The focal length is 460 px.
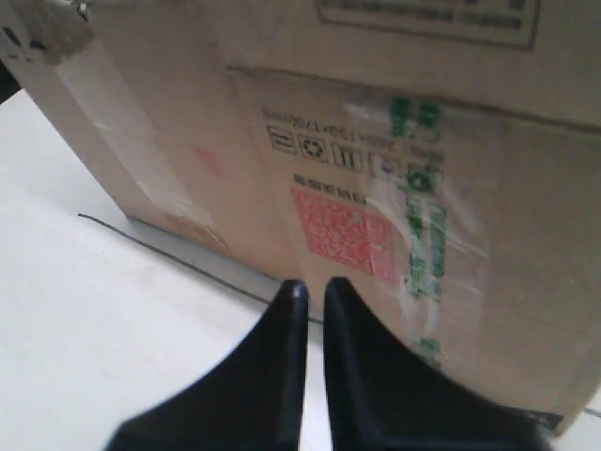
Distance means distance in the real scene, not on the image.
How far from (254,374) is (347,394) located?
0.015m

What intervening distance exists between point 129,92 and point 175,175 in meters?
0.057

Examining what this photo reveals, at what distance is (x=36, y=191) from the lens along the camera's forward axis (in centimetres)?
42.8

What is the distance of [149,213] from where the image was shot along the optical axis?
0.341 metres

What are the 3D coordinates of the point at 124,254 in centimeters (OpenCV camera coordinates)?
(-13.2, 3.4, 35.1)

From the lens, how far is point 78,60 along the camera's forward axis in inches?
8.69

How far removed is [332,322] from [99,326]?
263mm

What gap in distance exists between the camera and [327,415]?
0.242m

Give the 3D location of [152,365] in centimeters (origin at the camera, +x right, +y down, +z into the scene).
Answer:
(-8.9, 9.5, 28.3)

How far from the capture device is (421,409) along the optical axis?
60 mm

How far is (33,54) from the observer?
0.801 feet

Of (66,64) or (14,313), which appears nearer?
(66,64)

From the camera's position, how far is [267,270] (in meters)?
0.294

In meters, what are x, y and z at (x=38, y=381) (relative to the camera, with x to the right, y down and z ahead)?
(-0.162, 0.108, 0.290)

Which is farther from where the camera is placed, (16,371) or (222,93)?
(16,371)

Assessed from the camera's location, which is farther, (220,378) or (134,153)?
(134,153)

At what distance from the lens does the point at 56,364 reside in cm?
29.7

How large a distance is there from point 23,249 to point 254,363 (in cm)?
36.9

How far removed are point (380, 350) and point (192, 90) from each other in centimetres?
13.9

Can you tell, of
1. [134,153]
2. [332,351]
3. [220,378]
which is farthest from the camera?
[134,153]

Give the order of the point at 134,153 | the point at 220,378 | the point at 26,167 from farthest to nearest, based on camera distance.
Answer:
1. the point at 26,167
2. the point at 134,153
3. the point at 220,378

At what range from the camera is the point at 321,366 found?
0.263 meters

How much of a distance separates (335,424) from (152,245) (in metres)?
0.282
